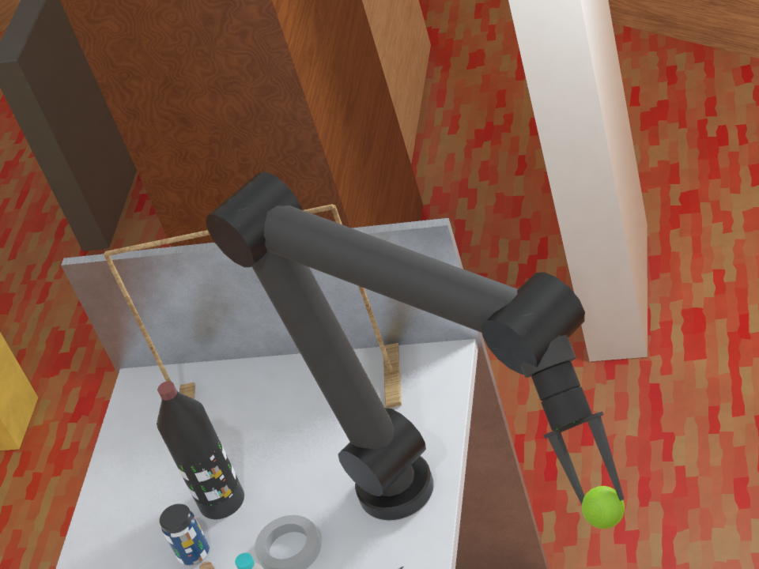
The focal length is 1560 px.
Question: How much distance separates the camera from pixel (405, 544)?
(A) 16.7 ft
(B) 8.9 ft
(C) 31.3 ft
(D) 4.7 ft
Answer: B

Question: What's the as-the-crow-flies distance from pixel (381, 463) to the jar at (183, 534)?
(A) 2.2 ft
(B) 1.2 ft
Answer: B

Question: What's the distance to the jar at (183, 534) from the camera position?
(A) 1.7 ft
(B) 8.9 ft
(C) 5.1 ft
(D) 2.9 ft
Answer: B

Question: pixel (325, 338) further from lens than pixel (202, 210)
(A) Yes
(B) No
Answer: B

